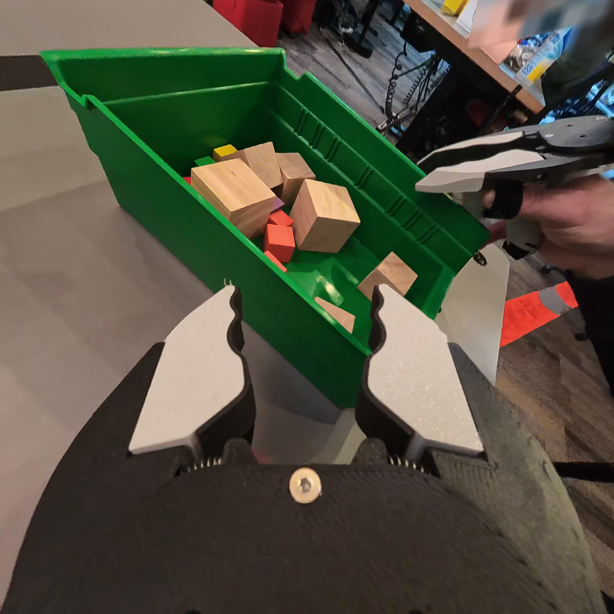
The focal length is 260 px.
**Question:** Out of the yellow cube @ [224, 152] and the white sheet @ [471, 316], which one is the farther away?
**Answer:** The white sheet

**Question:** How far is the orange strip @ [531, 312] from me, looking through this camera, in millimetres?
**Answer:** 1089 millimeters

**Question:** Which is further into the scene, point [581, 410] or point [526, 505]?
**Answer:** Point [581, 410]

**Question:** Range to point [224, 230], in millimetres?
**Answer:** 142 millimeters

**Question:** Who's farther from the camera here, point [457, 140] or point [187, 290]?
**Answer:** Point [457, 140]

